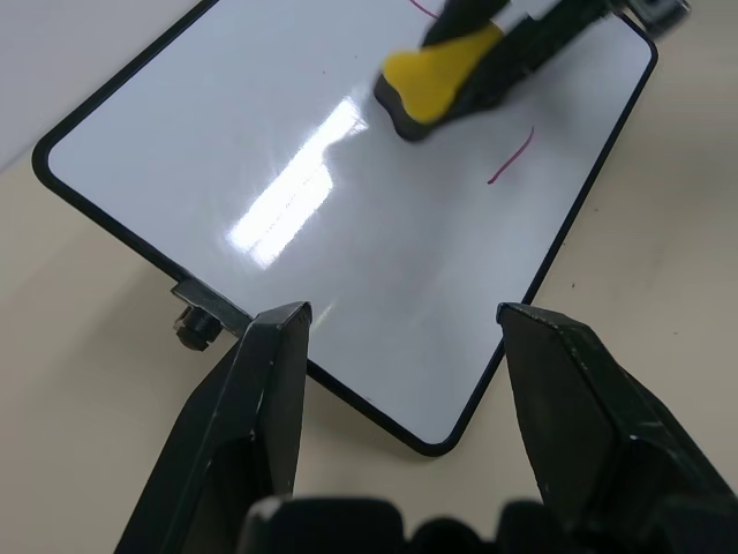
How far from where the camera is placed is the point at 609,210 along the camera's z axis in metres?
0.221

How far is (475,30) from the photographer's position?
19.6 cm

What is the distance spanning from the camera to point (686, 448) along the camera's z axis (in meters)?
0.062

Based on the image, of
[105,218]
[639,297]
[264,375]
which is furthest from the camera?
[639,297]

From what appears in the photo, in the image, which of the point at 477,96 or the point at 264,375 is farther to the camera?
the point at 477,96

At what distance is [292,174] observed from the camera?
178 millimetres

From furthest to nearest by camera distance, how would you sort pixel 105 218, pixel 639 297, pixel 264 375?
1. pixel 639 297
2. pixel 105 218
3. pixel 264 375

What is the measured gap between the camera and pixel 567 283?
0.209m

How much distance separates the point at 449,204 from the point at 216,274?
0.337 ft

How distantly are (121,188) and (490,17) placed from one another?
16.6 cm

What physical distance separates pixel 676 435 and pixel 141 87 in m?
0.186

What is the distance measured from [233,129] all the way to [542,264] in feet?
0.472

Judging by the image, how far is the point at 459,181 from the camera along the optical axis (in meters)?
0.205

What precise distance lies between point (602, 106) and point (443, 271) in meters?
0.136

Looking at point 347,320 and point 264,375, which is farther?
point 347,320

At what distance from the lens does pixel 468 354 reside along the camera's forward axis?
189mm

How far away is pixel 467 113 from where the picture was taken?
0.206 meters

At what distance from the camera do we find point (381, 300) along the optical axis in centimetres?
18.3

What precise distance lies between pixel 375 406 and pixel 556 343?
0.108 meters

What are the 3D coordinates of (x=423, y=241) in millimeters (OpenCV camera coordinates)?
(23, -16, 193)

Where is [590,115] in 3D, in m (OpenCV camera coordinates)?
(0.115, -0.085, 0.235)

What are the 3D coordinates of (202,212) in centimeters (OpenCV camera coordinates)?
(-6.0, -2.4, 16.2)

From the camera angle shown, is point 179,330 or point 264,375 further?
point 179,330
